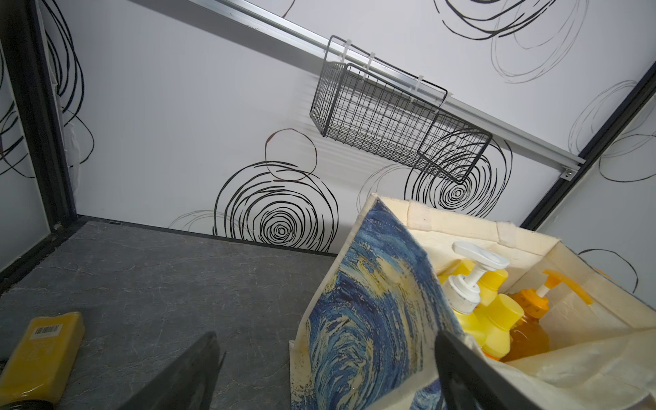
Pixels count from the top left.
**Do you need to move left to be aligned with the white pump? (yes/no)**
no

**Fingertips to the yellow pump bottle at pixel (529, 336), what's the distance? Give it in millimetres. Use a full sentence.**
The gap from the gripper tips to the yellow pump bottle at pixel (529, 336) is around 372 millimetres.

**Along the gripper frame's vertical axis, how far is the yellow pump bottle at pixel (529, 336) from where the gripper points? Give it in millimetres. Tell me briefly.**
Shift 201 millimetres down.

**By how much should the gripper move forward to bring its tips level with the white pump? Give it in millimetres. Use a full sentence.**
In the pointing direction, the distance still to close between the jaws and the white pump is 114 millimetres.

